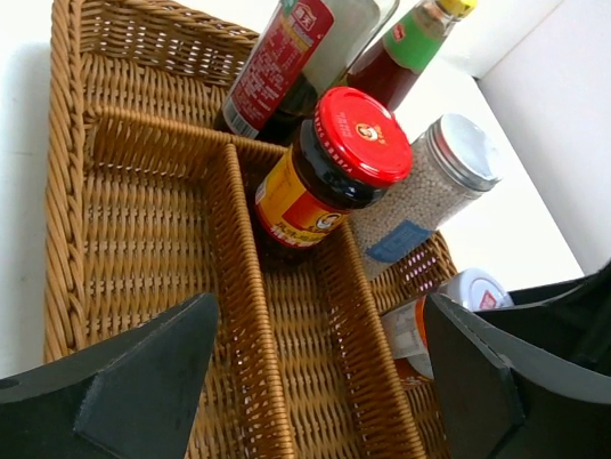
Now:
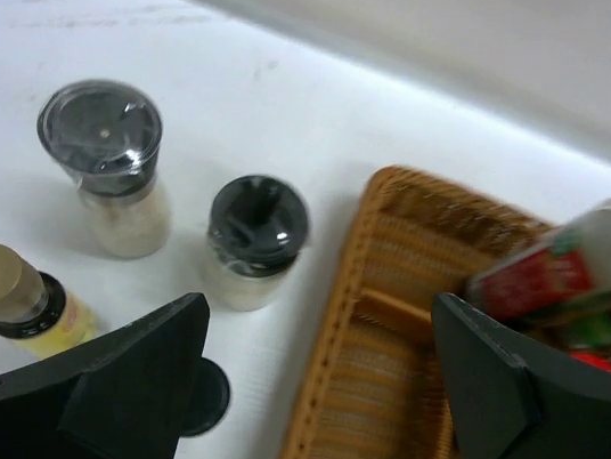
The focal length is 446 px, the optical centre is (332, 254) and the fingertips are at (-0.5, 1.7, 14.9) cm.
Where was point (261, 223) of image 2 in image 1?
out of view
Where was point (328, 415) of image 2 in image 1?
[102, 281]
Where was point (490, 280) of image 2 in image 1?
[240, 83]
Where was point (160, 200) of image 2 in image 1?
out of view
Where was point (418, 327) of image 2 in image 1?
[182, 152]
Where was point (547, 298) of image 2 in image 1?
[296, 65]
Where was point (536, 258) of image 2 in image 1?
[275, 23]
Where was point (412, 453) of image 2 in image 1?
[223, 289]
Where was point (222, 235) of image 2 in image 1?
out of view
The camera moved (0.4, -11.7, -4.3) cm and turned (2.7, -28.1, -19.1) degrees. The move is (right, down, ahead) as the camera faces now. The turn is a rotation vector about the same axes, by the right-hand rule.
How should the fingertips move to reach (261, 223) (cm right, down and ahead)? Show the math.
In image 1: out of view, so can't triangulate
Depth by eye ~ 27.0 cm
Right of the camera = (x - centre x) * depth / focal length = (261 - 332) * 27.0 / 446 = -4.3 cm
Down from the camera = (y - centre y) * depth / focal length = (223 - 254) * 27.0 / 446 = -1.9 cm
From the fingertips = (right, down, depth) - fingertips = (-4.3, -1.9, 27.0) - (-0.5, 1.7, 14.9) = (-3.8, -3.6, 12.1) cm
Would closing now pinch that exact spot? no
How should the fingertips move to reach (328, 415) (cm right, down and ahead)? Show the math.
In image 1: (102, 281)
Lens distortion: small
Without the rotation = (102, 281) rotated by (-2.7, 28.1, 19.1) degrees = (335, 264)
Disparity in y = 264 - 415 = -151 px
Pixels from centre = 264 - 254 = 10 px
Depth = (focal length * move down - pixels from centre * move ahead) / disparity = (446 * (-11.7) - 10 * (-4.3)) / (-151) = (-5218.2 - (-43)) / (-151) = -5175.2 / (-151) = 34.3 cm
Right of the camera = (x - centre x) * depth / focal length = (328 - 332) * 34.3 / 446 = -0.3 cm
Down from the camera = (y - centre y) * depth / focal length = (415 - 254) * 34.3 / 446 = 12.4 cm
From the fingertips = (right, down, depth) - fingertips = (-0.3, 12.4, 34.3) - (-0.5, 1.7, 14.9) = (0.2, 10.7, 19.4) cm
Would closing now pinch that exact spot? no
